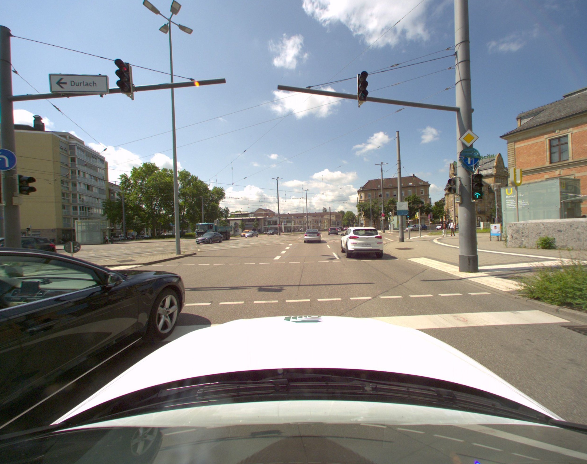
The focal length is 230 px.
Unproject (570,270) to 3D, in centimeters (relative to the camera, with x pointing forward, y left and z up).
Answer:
(423, -533, -73)

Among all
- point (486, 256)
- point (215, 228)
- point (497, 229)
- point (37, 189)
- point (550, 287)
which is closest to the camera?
point (550, 287)

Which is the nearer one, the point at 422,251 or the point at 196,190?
the point at 422,251

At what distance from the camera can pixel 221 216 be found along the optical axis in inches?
3056

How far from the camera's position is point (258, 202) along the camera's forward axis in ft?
106

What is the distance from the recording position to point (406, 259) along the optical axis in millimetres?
10789

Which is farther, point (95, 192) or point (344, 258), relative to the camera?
point (95, 192)

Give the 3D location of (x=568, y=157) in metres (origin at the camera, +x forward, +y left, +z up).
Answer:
(20.75, -26.07, 6.98)

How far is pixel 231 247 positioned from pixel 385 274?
47.5 feet

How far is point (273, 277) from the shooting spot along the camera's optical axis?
7317 millimetres

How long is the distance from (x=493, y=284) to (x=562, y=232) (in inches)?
345

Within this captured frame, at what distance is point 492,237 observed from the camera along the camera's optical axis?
16.5 metres

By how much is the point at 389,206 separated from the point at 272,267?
7783cm

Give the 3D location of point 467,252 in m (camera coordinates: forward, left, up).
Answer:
(11.20, -8.77, -1.03)

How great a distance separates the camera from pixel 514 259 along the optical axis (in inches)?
337

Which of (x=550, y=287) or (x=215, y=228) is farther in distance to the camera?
(x=215, y=228)

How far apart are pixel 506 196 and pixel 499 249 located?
35.7 feet

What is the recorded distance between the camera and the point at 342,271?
324 inches

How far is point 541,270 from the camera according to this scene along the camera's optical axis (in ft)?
15.7

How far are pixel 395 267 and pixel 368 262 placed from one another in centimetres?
172

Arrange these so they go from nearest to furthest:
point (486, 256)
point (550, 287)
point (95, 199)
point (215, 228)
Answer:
point (550, 287)
point (486, 256)
point (215, 228)
point (95, 199)

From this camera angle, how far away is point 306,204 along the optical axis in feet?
250

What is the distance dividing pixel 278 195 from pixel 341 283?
50359mm
